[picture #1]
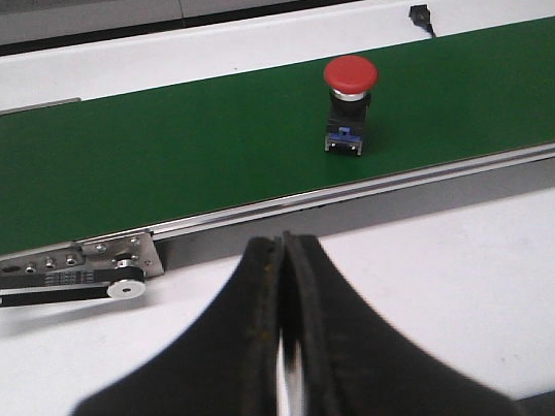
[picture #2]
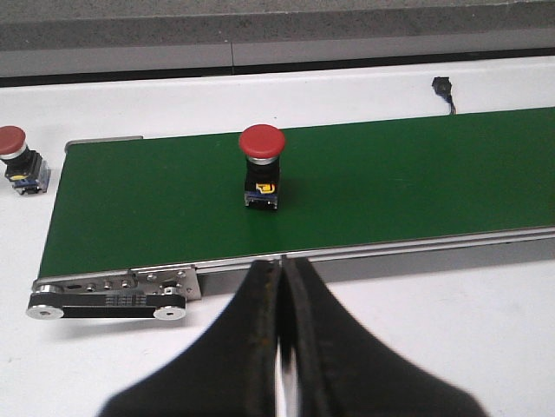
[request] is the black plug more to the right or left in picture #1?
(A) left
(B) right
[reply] (B)
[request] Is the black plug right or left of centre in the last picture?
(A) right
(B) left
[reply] (A)
